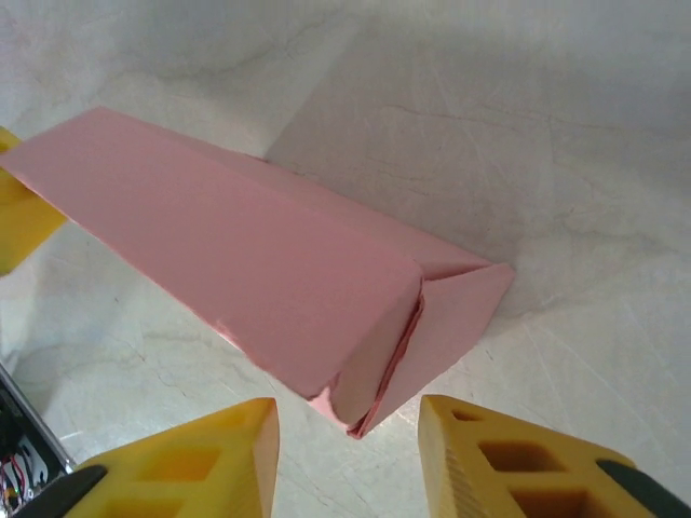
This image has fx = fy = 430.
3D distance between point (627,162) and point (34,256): 0.482 m.
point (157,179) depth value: 0.135 m.
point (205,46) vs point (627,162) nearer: Point (627,162).
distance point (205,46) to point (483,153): 0.196 m.
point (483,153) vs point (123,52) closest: Point (483,153).
